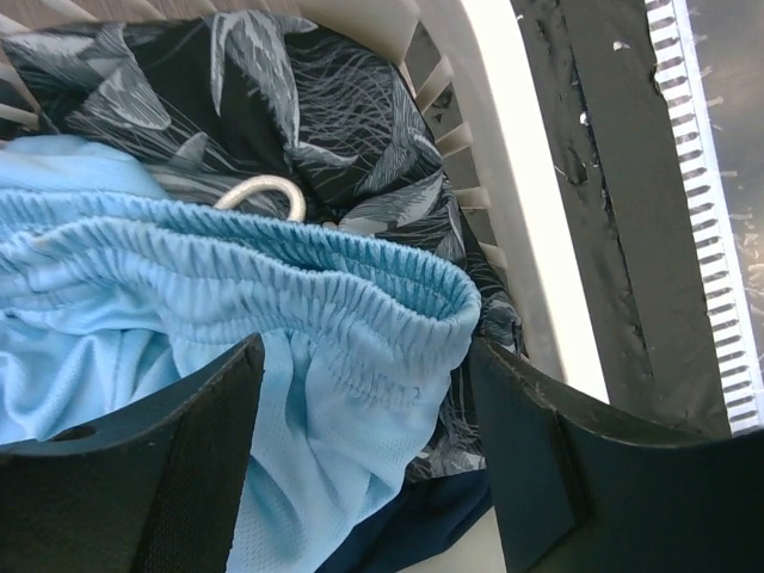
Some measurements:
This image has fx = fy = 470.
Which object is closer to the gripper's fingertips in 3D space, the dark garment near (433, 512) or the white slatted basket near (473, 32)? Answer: the white slatted basket
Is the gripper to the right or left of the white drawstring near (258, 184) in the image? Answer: right
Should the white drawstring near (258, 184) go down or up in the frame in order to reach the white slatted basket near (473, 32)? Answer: up
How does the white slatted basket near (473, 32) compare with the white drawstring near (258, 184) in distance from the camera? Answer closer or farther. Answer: closer
